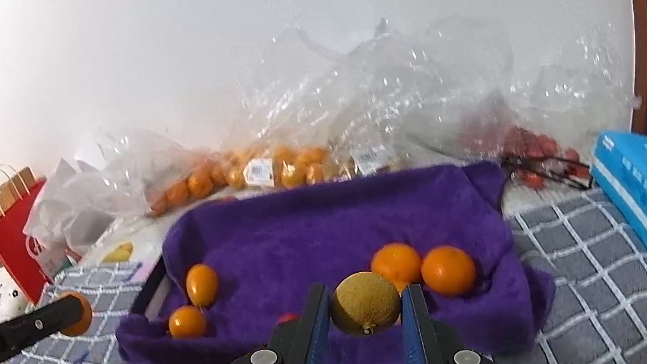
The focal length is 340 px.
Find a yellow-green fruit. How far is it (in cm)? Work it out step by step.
Location: (366, 303)
Endpoints: (365, 271), (365, 334)
Size in the image = 334 − 271 = 63 px
Actual size ≈ 2.2 cm
Distance = focal length × actual size ÷ size in the image = 340 × 2.2 ÷ 63 = 11.9 cm
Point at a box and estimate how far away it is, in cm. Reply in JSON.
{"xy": [630, 161], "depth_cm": 25.1}
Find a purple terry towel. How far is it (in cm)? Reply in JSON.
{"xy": [268, 246], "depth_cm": 35.0}
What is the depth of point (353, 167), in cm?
42.1
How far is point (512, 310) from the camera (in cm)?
19.7
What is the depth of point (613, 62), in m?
0.335
